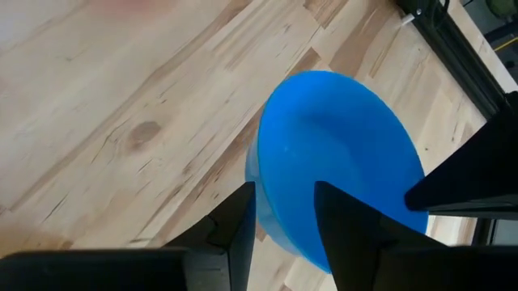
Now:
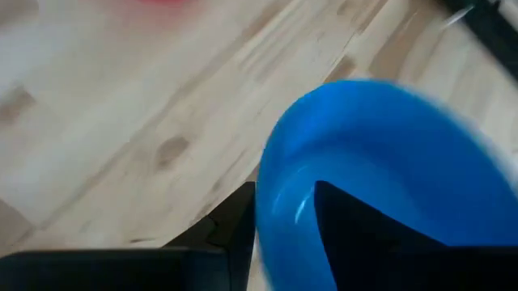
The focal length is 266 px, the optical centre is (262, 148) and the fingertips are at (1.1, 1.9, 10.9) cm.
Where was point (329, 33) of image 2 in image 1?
[296, 26]
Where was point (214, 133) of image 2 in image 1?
[185, 118]
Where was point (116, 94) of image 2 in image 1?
[88, 77]
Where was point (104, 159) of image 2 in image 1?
[75, 141]
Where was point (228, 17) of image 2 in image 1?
[201, 5]
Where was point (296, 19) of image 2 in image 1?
[266, 11]
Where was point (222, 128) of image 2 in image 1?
[194, 113]
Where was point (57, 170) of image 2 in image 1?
[25, 151]
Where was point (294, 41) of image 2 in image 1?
[263, 32]
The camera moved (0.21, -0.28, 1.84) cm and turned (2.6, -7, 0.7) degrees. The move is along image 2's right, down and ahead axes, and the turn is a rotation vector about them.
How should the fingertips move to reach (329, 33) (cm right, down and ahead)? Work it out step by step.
Match in image 1: (296, 26)
Lens distortion: small
Without the rotation = (296, 26) rotated by (-2.6, 7, -0.7) degrees = (327, 37)
Disparity in y = 37 − 33 = 4 px, too small to triangulate
Depth ≈ 31.2 cm
Right of the camera ≈ 7.9 cm
Down from the camera ≈ -13.7 cm
Offset = (right, down, depth) − fingertips = (7.9, -13.7, 31.2) − (1.1, 1.9, 10.9) = (6.8, -15.6, 20.3) cm
Between the fingers? no
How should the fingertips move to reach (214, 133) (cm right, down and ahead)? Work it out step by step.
Match in image 1: (185, 118)
Lens distortion: small
Without the rotation = (185, 118) rotated by (-2.6, 7, -0.7) degrees = (219, 132)
Disparity in x = 219 − 214 = 5 px, too small to triangulate
Depth ≈ 24.1 cm
Right of the camera = (x − centre x) × depth ÷ focal length = (214 − 262) × 24.1 ÷ 266 = -4.3 cm
Down from the camera = (y − centre y) × depth ÷ focal length = (133 − 148) × 24.1 ÷ 266 = -1.4 cm
Offset = (right, down, depth) − fingertips = (-4.3, -1.4, 24.1) − (1.1, 1.9, 10.9) = (-5.4, -3.3, 13.2) cm
Between the fingers? no
